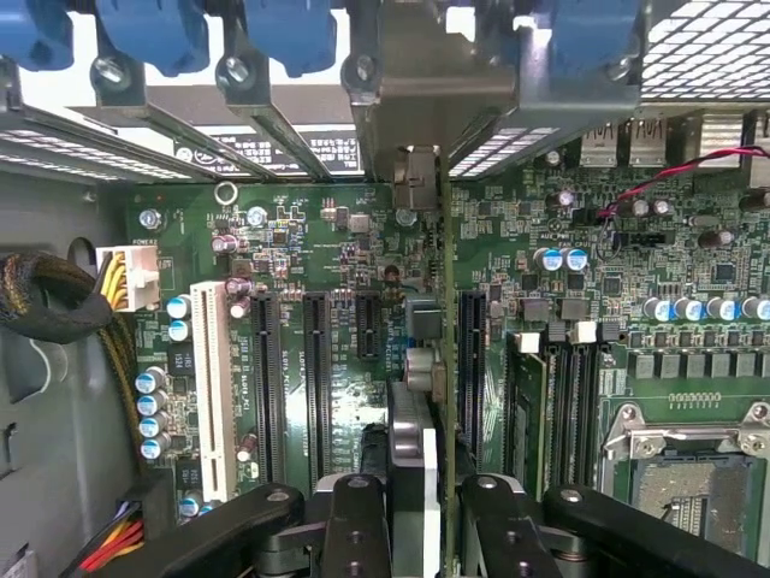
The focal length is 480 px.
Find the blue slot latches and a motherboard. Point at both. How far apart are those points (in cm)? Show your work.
Blue slot latches: pixel (157, 30), depth ≈ 6.4 cm
Motherboard: pixel (313, 253), depth ≈ 18.7 cm
Difference in the image plane ≈ 2.0 cm
Depth difference = 18.7 − 6.4 = 12.3 cm
Distance = √(difference in the image plane² + depth difference²) = √(2.0² + 12.3²) = 12.5 cm
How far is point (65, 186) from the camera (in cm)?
15.9
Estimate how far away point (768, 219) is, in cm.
18.8
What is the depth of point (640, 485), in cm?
19.9
